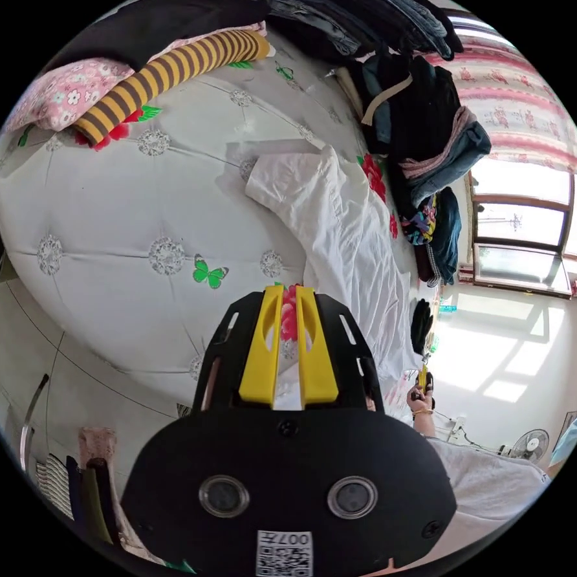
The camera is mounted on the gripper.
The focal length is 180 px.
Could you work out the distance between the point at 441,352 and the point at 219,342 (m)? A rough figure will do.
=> About 2.28m.
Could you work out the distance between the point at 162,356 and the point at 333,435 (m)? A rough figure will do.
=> About 0.15m.
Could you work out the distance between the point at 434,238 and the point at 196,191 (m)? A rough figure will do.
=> About 0.68m.
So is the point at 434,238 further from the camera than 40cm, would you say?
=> Yes.
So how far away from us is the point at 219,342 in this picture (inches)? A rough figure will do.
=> About 3in from the camera.
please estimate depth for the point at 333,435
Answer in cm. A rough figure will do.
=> I'd estimate 4cm.
